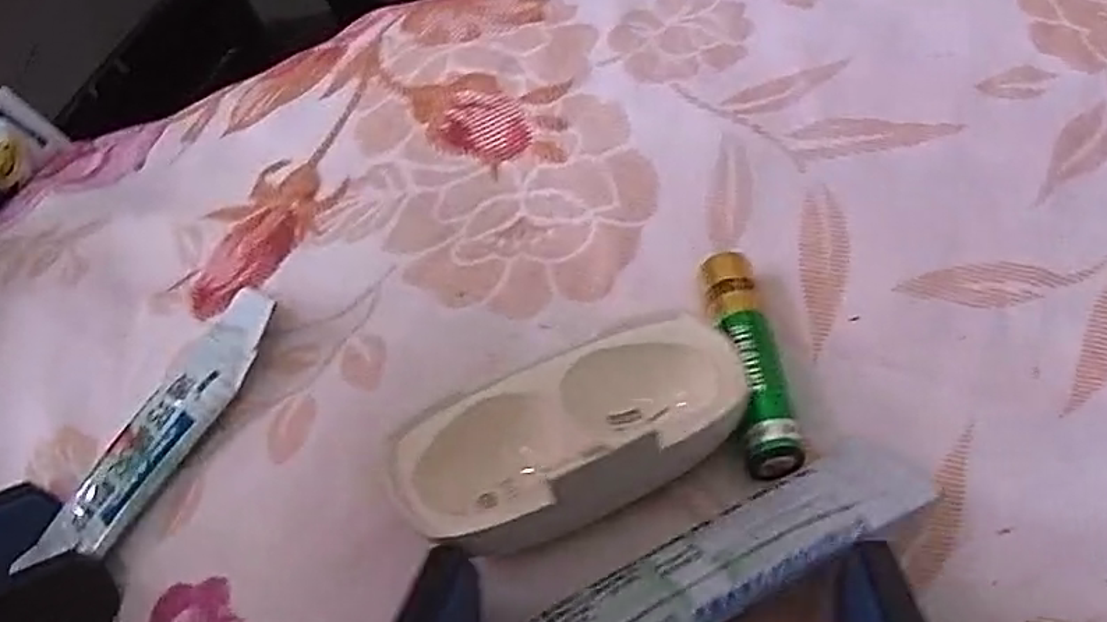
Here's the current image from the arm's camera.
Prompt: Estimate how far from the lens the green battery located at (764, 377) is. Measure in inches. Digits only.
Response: 5.3

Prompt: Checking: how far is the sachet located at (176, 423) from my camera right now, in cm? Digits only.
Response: 14.7

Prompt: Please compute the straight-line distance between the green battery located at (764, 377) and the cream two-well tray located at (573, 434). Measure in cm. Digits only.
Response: 3.2

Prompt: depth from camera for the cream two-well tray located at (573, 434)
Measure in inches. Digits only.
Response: 5.0

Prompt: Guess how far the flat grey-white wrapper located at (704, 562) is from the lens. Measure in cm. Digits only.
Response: 11.0

